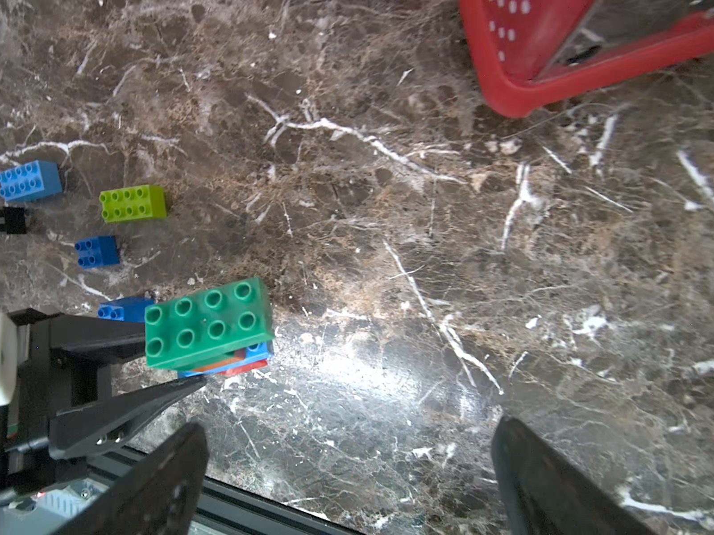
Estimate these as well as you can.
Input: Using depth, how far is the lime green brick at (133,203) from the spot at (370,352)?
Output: They're about 293 millimeters apart.
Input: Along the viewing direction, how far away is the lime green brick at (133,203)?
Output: I'd estimate 318 millimeters.
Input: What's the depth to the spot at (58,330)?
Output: I'd say 188 millimeters.
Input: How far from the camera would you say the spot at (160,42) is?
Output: That's 314 millimeters.
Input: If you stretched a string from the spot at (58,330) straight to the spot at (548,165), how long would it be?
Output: About 382 millimeters, straight-line.
